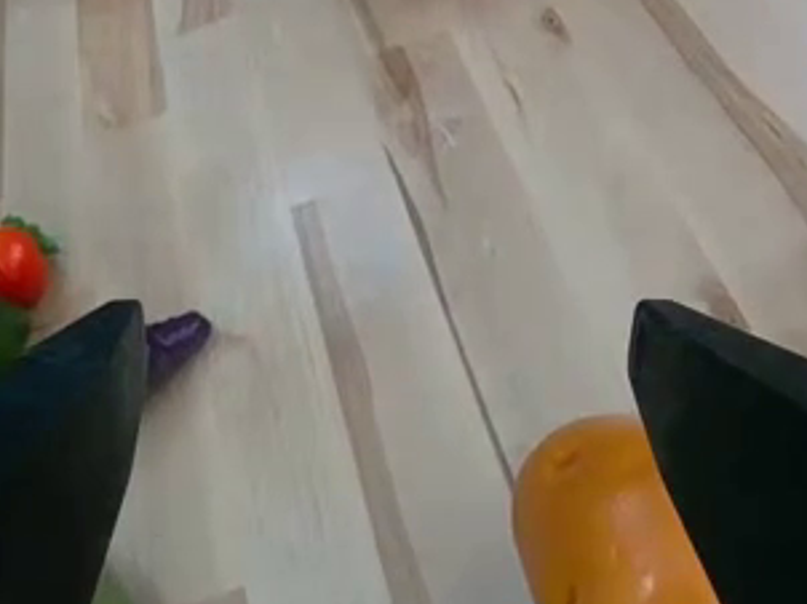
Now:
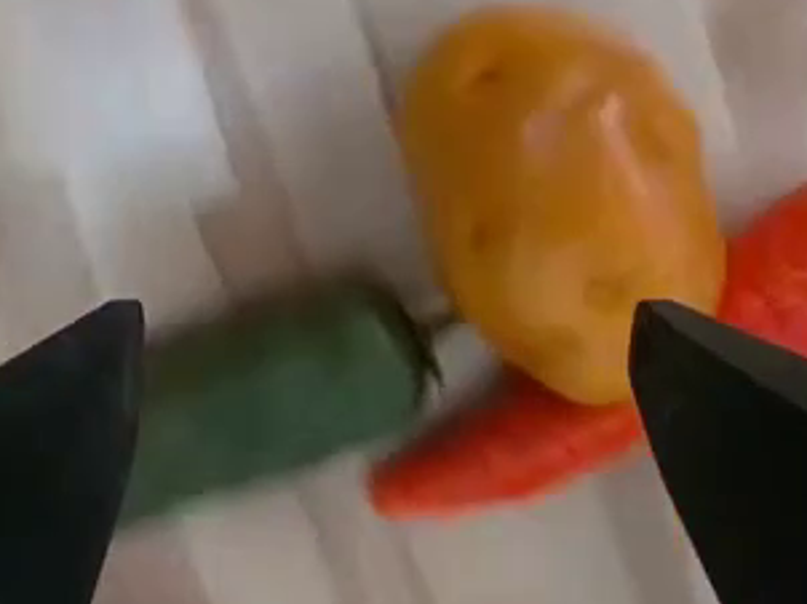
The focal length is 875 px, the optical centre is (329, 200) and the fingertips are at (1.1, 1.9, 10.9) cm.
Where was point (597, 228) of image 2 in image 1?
[666, 577]
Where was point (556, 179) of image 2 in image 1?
[626, 538]
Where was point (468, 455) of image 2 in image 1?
out of view
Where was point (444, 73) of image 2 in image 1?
[537, 466]
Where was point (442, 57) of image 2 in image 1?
[538, 455]
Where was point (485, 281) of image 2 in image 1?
out of view
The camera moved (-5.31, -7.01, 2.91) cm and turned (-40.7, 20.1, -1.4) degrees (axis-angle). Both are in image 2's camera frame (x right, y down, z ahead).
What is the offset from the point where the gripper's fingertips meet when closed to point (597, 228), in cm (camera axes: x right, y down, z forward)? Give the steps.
Same point in image 1: (666, 577)
Lens distortion: small
Without the rotation = (666, 577) rotated by (40.7, -20.1, 1.4) degrees = (325, -80)
Shift in y = -80 - 228 = -308 px
Pixels from centre = -80 - 200 = -280 px
Depth = (focal length * move down - pixels from centre * move ahead) / shift = (875 * (-7.01) - (-280) * 2.91) / (-308) = (-6133.75 - (-814.8)) / (-308) = -5318.95 / (-308) = 17.3 cm
Right of the camera = (x - centre x) * depth / focal length = (597 - 329) * 17.3 / 875 = 5.3 cm
Down from the camera = (y - centre y) * depth / focal length = (228 - 200) * 17.3 / 875 = 0.6 cm
Offset = (right, down, depth) - fingertips = (5.3, 0.6, 17.3) - (1.1, 1.9, 10.9) = (4.2, -1.3, 6.4) cm
Between the fingers? no
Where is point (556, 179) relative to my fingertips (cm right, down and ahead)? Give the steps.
Same point in image 1: (626, 538)
Lens distortion: small
Without the rotation = (626, 538) rotated by (40.7, -20.1, 1.4) degrees = (295, -116)
Shift in y = -116 - 179 = -295 px
Pixels from centre = -116 - 200 = -316 px
Depth = (focal length * move down - pixels from centre * move ahead) / shift = (875 * (-7.01) - (-316) * 2.91) / (-295) = (-6133.75 - (-919.56)) / (-295) = -5214.19 / (-295) = 17.7 cm
Right of the camera = (x - centre x) * depth / focal length = (556 - 329) * 17.7 / 875 = 4.6 cm
Down from the camera = (y - centre y) * depth / focal length = (179 - 200) * 17.7 / 875 = -0.4 cm
Offset = (right, down, depth) - fingertips = (4.6, -0.4, 17.7) - (1.1, 1.9, 10.9) = (3.5, -2.3, 6.8) cm
Between the fingers? no
